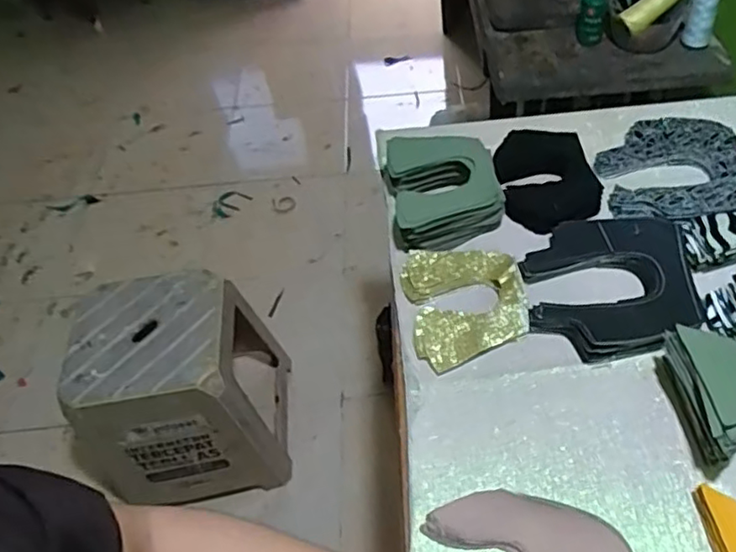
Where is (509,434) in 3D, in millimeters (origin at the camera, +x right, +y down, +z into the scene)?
(142, 159, 607)

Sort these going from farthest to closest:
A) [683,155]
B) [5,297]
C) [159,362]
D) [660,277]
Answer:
[5,297] > [159,362] > [683,155] > [660,277]

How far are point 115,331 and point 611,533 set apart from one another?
3.097 ft

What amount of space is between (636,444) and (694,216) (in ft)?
0.970

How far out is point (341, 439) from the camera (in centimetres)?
141.7

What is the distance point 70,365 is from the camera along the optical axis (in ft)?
3.724

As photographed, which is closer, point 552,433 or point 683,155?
point 552,433

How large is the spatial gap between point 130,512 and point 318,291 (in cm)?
135.3

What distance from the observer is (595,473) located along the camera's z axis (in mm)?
563

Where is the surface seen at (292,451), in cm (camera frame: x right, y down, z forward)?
(-16.3, 39.3, 142.2)

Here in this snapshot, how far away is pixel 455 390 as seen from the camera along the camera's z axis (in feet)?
2.129

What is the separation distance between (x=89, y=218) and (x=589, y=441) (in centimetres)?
173.4

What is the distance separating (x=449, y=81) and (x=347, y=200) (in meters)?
0.718

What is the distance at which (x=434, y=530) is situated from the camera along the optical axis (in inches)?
21.79

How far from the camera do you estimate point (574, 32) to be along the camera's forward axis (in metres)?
1.020

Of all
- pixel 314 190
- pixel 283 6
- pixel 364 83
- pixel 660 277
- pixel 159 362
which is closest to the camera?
pixel 660 277

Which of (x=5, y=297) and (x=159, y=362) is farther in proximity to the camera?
(x=5, y=297)

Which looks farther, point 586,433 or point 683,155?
point 683,155

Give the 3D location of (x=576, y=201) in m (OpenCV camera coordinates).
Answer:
(0.266, -0.095, 0.771)

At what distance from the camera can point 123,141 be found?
2.157 metres

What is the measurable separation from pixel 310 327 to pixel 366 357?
0.655 feet

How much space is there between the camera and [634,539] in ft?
1.703

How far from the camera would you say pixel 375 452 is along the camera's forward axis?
1382mm
